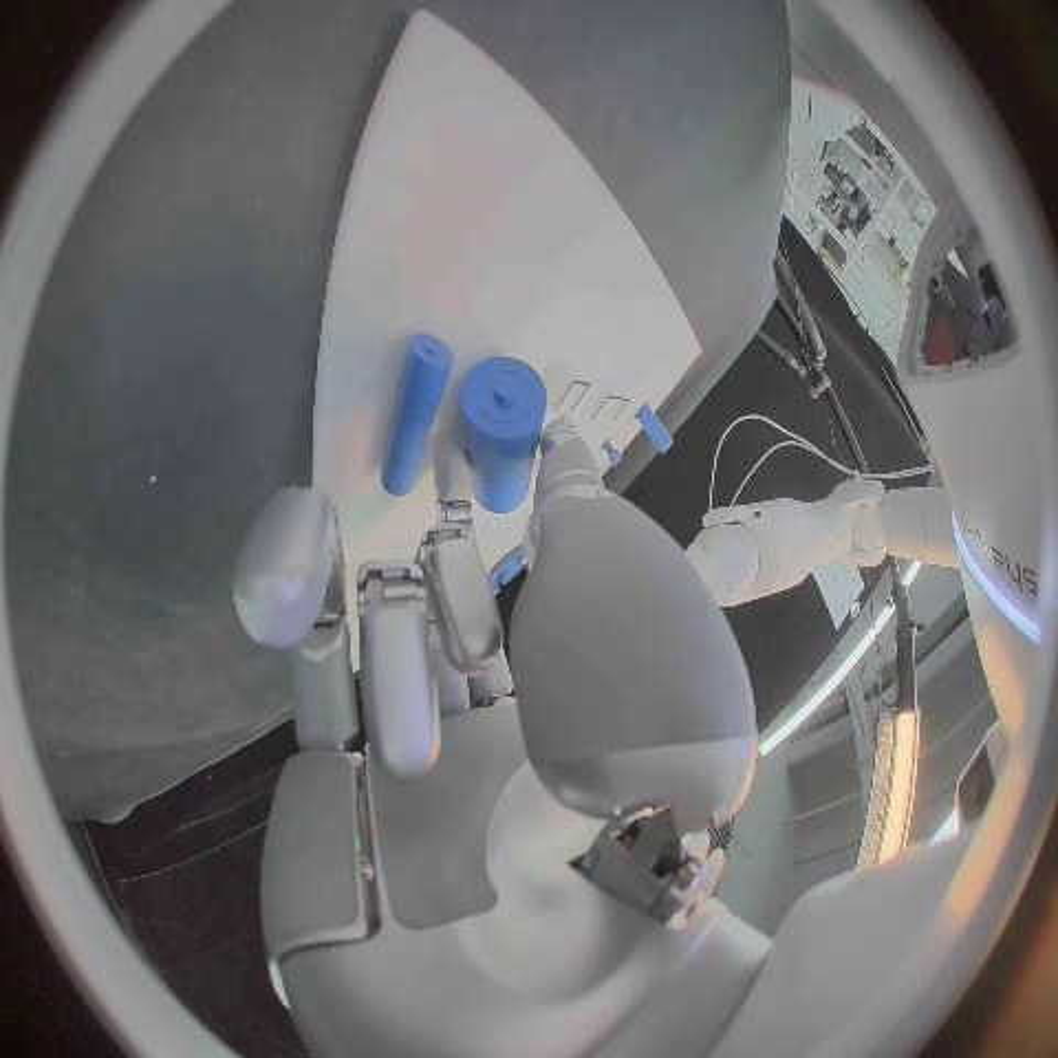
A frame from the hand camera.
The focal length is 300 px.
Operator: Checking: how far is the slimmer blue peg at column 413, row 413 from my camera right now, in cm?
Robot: 8.5 centimetres
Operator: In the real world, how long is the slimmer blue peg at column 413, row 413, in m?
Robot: 0.049 metres
